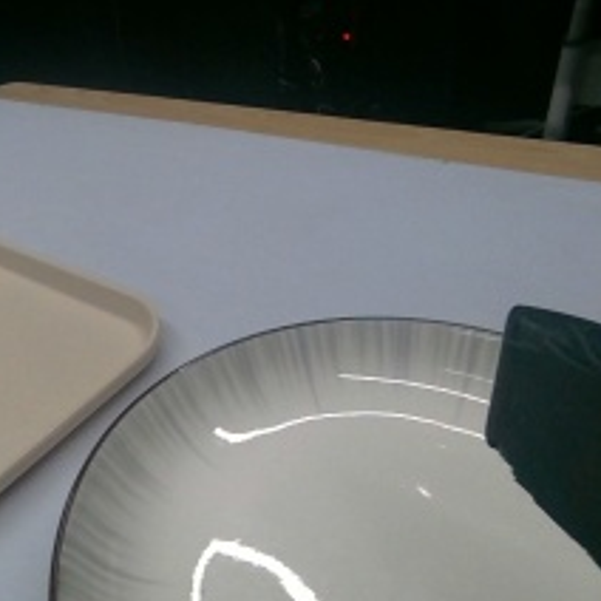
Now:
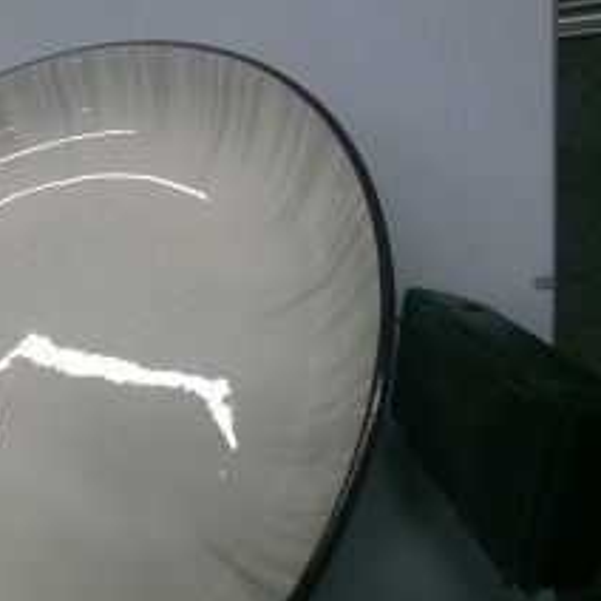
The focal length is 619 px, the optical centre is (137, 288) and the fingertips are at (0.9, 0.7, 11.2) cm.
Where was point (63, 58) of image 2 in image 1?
[490, 335]
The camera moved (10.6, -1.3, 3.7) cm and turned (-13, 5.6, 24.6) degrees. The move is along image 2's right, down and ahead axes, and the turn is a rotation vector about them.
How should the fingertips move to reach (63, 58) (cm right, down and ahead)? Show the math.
In image 1: (490, 335)
Lens distortion: small
Without the rotation = (490, 335) rotated by (13, -5.6, -24.6) degrees = (384, 62)
Shift in x = 384 - 63 = 321 px
Pixels from centre = 384 - 137 = 247 px
Depth = (focal length · move right - pixels from centre · move ahead) / shift = (619 · 10.6 - 247 · 3.7) / 321 = (6561.4 - 913.9) / 321 = 5647.5 / 321 = 17.6 cm
Right of the camera = (x - centre x) · depth / focal length = (63 - 137) · 17.6 / 619 = -2.1 cm
Down from the camera = (y - centre y) · depth / focal length = (58 - 288) · 17.6 / 619 = -6.5 cm
Offset = (right, down, depth) - fingertips = (-2.1, -6.5, 17.6) - (0.9, 0.7, 11.2) = (-3.0, -7.2, 6.4) cm
Would closing now pinch that exact spot? no
